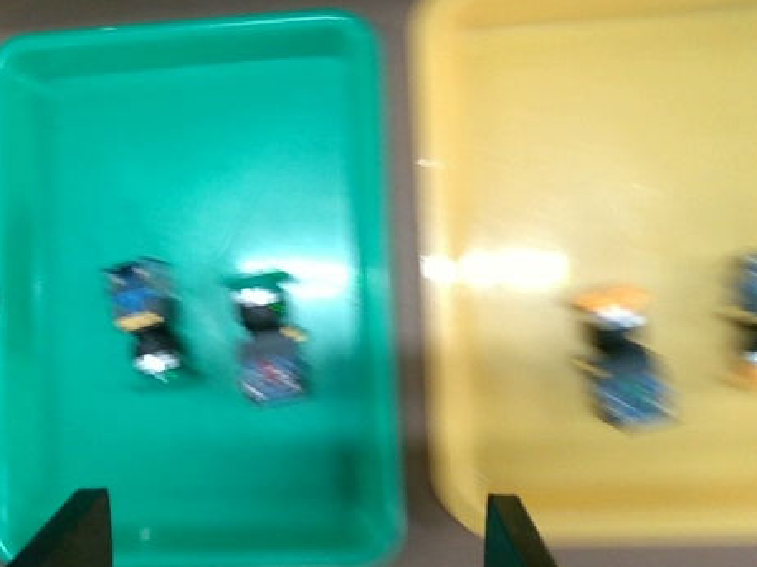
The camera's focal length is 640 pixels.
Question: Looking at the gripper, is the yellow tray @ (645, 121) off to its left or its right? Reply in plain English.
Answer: The yellow tray @ (645, 121)? right.

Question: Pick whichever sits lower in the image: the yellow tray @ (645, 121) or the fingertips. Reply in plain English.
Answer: The fingertips are lower in the image.

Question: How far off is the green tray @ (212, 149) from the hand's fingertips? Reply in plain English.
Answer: approx 297 mm

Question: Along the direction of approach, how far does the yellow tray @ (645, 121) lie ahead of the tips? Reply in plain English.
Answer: 242 mm along the approach axis.

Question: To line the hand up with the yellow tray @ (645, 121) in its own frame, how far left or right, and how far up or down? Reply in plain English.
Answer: It's 197 mm right and 128 mm up.

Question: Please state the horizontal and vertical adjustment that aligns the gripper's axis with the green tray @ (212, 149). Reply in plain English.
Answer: It's 73 mm left and 112 mm up in the gripper's frame.

